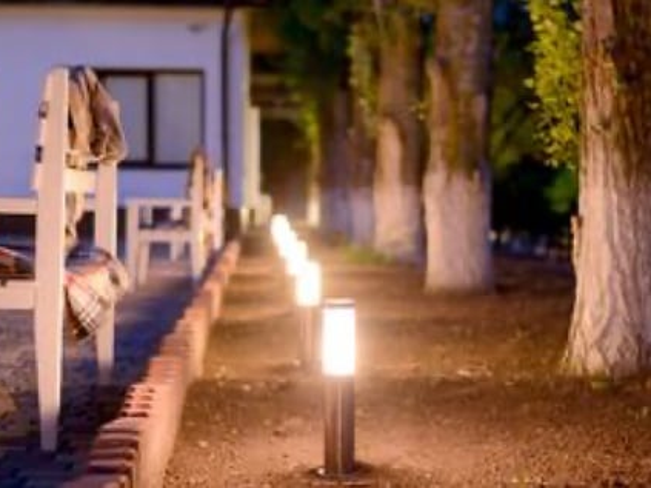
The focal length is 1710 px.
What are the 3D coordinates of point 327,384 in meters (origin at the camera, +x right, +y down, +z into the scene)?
(0.01, 0.50, 6.10)

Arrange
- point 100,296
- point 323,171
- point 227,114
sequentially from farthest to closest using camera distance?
1. point 323,171
2. point 227,114
3. point 100,296

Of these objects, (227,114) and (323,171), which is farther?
(323,171)

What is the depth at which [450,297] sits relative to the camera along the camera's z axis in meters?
14.0

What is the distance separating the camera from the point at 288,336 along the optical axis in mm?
11193

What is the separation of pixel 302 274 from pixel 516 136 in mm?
25507

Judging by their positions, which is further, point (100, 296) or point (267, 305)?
point (267, 305)

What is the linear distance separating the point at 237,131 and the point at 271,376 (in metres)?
17.5

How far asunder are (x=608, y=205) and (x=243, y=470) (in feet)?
9.26

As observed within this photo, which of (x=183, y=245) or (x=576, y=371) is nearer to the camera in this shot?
(x=576, y=371)

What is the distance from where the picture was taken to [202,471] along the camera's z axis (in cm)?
631

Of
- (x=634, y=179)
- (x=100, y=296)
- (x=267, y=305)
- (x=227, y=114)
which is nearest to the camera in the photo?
(x=100, y=296)

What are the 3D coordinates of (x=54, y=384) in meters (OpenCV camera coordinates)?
(-0.99, 0.51, 6.24)

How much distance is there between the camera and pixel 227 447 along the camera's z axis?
6.81 m

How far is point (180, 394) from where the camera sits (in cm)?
736

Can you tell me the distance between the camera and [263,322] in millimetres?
12181

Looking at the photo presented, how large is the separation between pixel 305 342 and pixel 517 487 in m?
3.36

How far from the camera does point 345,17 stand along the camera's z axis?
77.0ft

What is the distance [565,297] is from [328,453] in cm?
776

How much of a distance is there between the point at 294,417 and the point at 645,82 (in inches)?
94.2

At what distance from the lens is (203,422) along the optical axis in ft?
24.2

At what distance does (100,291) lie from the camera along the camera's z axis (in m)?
6.87

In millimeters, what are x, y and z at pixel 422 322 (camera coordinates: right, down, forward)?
(669, 542, 11812)
